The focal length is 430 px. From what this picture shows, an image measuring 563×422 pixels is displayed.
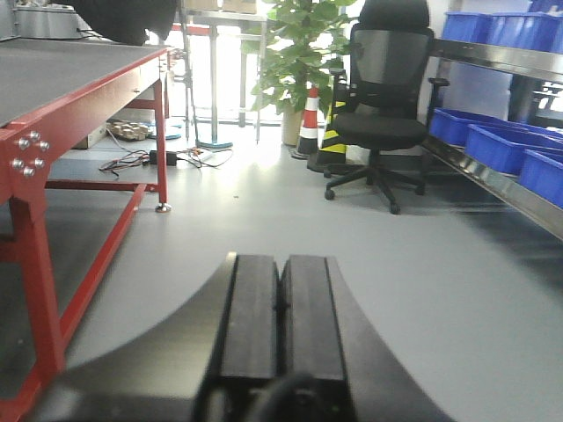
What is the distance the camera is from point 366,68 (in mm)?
2606

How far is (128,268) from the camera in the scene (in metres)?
1.699

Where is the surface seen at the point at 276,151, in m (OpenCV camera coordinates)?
(0.030, -0.278, 3.296)

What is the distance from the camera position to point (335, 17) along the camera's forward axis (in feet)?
9.467

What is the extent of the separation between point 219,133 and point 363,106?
1411 millimetres

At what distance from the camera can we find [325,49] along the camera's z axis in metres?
3.251

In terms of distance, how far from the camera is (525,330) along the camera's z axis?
150.1cm

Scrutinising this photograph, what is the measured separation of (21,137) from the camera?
693 mm

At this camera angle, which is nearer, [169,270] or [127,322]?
[127,322]

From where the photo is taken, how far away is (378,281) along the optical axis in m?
1.720

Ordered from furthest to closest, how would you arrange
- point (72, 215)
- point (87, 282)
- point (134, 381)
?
point (72, 215) → point (87, 282) → point (134, 381)

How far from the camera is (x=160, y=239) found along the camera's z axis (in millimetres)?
1928

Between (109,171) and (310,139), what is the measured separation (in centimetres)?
140.0

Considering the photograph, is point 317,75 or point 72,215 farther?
point 317,75

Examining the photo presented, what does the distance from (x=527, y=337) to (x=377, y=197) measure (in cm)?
119.8

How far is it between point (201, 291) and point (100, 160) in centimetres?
297.6

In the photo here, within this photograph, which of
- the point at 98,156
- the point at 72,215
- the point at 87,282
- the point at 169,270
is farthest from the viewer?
the point at 98,156

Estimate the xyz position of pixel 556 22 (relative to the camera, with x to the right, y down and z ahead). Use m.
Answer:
(1.118, -0.652, 1.715)

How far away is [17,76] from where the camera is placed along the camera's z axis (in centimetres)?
107.7

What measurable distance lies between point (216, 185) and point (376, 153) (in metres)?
0.950

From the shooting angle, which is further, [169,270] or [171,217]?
[171,217]

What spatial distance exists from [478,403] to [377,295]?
0.504 meters

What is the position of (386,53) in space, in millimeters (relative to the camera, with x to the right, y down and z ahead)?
(666, -790, 2551)
